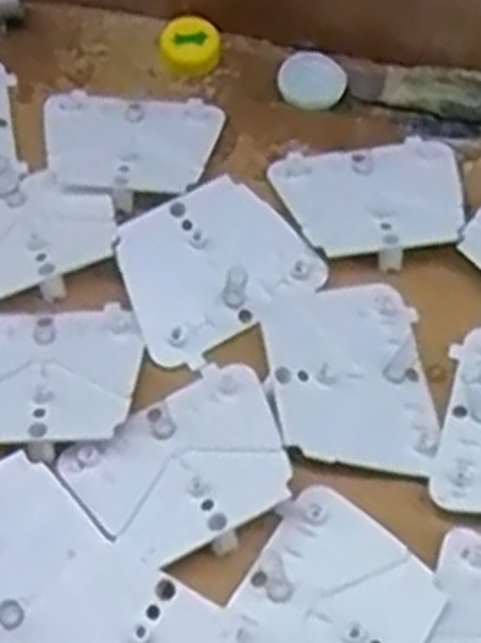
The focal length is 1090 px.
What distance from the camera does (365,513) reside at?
409 millimetres

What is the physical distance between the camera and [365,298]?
1.514 feet

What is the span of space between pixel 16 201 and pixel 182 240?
78mm

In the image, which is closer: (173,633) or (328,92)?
(173,633)

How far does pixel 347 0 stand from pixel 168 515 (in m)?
0.26

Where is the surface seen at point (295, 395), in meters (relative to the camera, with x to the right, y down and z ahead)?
(0.021, 0.028, 0.428)

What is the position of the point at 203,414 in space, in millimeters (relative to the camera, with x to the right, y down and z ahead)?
(-15, 36, 431)

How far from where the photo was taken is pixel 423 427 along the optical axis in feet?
1.42

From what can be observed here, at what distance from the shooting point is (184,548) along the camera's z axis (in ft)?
1.31

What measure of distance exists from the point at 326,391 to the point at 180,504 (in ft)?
0.24

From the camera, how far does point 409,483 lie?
424mm

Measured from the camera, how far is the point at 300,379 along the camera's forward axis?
43.1 cm

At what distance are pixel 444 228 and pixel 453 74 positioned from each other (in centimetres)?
9.8

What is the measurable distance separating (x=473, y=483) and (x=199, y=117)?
20.7cm

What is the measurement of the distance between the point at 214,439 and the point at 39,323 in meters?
0.09

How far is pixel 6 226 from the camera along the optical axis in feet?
1.54

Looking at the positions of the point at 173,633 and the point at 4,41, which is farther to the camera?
the point at 4,41

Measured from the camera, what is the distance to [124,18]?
0.55 meters

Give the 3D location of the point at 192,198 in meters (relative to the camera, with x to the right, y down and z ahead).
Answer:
(-0.021, -0.054, 0.472)

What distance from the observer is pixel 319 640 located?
388 millimetres
